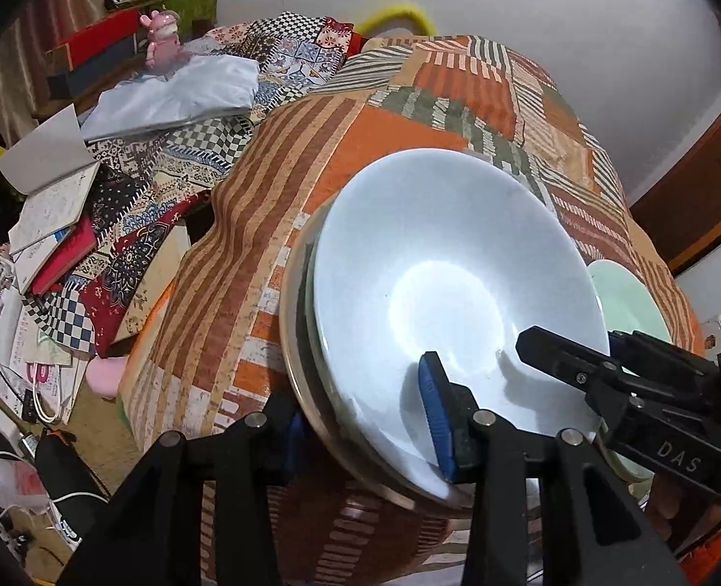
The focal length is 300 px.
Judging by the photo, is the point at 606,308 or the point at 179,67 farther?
the point at 179,67

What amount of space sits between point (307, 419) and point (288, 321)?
0.032m

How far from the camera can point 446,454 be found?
0.237 feet

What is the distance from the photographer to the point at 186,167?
409mm

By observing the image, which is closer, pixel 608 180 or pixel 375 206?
pixel 375 206

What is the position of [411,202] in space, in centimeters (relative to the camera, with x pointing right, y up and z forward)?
(2.3, 4.1, 12.9)

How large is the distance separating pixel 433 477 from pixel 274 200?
16.5 cm

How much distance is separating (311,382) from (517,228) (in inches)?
5.06

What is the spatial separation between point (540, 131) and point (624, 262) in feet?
0.934

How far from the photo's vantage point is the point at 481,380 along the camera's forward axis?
0.137 meters

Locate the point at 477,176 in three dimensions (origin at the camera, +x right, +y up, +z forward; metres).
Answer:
(0.057, 0.057, 0.131)

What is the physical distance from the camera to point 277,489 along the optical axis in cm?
9.8

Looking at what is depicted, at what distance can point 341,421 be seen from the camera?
3.24 inches

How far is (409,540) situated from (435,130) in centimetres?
32.9

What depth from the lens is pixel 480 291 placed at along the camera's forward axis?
154 mm

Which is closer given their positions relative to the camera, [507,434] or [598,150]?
[507,434]

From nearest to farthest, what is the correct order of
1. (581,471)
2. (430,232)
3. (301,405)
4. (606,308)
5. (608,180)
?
1. (581,471)
2. (301,405)
3. (430,232)
4. (606,308)
5. (608,180)

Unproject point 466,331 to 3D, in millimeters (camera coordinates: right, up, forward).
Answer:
(54, -20, 144)

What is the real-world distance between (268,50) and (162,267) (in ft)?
2.555

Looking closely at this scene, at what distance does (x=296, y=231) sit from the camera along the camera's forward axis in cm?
15.3

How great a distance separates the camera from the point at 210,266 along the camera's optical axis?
17.6cm

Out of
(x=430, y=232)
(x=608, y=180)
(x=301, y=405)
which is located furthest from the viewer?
(x=608, y=180)

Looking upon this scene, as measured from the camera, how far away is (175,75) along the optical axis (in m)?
0.475
